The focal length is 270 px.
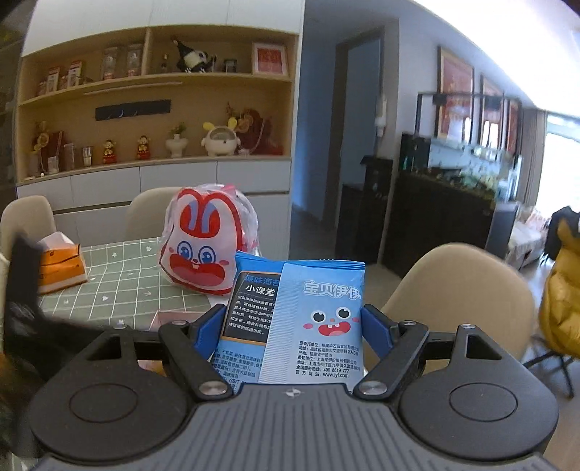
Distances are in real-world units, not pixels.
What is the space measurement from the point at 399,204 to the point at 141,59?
86.05 inches

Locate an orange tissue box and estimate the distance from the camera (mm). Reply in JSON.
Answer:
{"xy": [60, 266], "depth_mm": 440}

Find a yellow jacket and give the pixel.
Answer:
(562, 290)

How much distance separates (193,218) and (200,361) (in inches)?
17.47

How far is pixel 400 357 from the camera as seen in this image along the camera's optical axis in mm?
69

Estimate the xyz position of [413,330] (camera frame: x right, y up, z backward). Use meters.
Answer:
(0.043, -0.031, -0.088)

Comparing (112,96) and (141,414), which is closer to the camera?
(141,414)

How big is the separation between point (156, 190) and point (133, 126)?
741 mm

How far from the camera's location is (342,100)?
110.29 inches

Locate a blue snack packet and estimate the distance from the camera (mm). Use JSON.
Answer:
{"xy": [305, 319], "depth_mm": 132}

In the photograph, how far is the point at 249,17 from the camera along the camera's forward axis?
107.2cm

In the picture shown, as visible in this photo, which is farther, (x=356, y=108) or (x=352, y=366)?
(x=356, y=108)

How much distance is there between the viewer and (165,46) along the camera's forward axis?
111.9 cm

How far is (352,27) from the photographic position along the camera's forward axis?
80.40 inches

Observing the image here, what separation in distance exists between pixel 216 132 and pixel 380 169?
55.86 inches

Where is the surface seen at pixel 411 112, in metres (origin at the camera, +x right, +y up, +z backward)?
(1.041, 1.168, -2.005)

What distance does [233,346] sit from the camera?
0.120m

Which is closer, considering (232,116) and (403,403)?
(403,403)

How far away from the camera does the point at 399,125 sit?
2.018 metres

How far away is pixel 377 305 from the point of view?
1.878 meters
